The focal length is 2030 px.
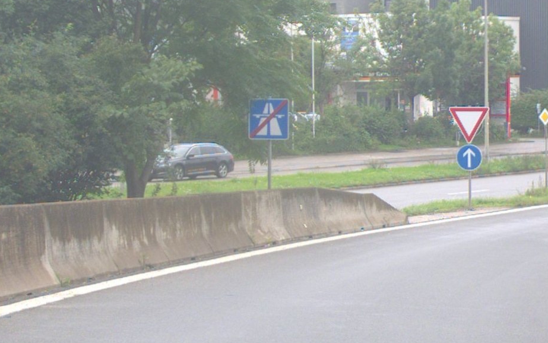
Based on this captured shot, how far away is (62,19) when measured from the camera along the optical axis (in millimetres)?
36588

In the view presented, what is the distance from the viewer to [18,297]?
838 inches

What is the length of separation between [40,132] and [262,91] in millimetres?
10582

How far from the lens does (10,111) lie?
32.0 m

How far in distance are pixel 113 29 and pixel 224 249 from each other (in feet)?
20.9

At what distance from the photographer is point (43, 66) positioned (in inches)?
1300

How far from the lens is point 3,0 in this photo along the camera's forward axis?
3408 cm

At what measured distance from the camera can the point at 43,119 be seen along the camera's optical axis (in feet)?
108

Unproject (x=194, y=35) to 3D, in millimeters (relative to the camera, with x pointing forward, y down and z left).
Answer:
(41526, -2745, 1618)

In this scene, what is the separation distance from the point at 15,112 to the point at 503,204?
25496 millimetres

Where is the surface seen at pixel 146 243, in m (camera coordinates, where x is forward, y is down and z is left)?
(27.97, 0.98, 1.75)

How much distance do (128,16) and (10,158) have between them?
5.64 meters

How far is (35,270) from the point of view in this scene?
22.5m

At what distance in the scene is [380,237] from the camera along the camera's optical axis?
37770mm

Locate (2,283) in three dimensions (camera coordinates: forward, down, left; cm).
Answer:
(2105, 115, 281)

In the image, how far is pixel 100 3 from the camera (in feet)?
124
